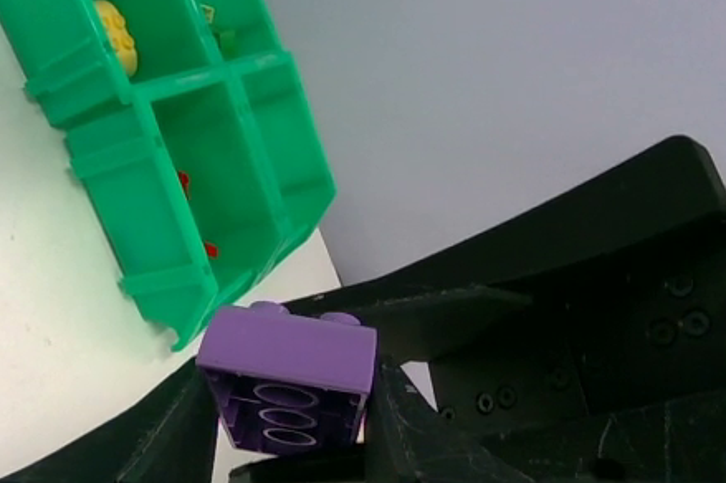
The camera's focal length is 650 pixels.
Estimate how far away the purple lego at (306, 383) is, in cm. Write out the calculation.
Real span ≈ 3.0 cm
Edges: (200, 367), (367, 393)
Span in pixels = √((367 - 200)² + (393 - 367)²) = 169 px
Distance = focal length × real span / span in pixels = 650 × 3.0 / 169 = 11.5 cm
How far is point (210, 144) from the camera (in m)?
0.51
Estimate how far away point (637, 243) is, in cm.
14.5
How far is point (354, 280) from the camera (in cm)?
82.8
